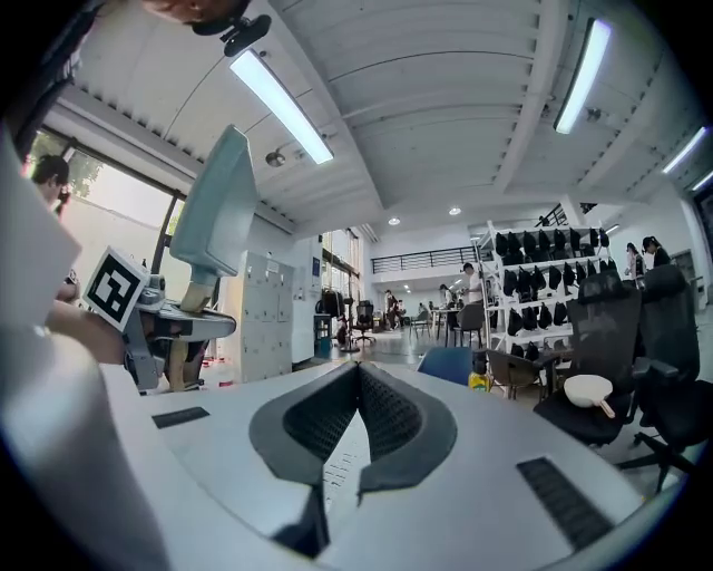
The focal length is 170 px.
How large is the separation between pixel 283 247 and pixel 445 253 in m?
4.050

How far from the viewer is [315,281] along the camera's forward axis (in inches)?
158.51

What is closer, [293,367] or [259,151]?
[259,151]

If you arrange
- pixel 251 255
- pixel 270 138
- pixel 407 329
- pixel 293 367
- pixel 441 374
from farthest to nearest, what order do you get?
pixel 407 329, pixel 293 367, pixel 251 255, pixel 270 138, pixel 441 374

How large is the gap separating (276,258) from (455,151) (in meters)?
3.246

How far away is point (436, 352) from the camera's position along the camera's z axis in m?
0.963

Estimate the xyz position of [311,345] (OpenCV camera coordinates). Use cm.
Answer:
(-83.1, 114.6, 281.5)

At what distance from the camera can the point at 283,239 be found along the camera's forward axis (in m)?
3.144

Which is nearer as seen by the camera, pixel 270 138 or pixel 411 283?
pixel 270 138

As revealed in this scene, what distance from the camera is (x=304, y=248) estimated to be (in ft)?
12.333

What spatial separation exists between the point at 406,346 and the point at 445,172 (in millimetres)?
3308

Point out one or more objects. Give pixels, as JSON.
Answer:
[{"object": "pan", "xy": [217, 212]}]

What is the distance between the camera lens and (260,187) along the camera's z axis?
217.2 centimetres

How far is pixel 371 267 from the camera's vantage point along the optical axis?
5130mm

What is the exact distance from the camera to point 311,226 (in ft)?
10.465

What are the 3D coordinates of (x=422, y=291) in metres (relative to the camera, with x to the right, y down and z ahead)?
(1.924, 0.336, 4.848)

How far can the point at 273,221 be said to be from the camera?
9.115 ft

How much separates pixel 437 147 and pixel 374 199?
1103mm
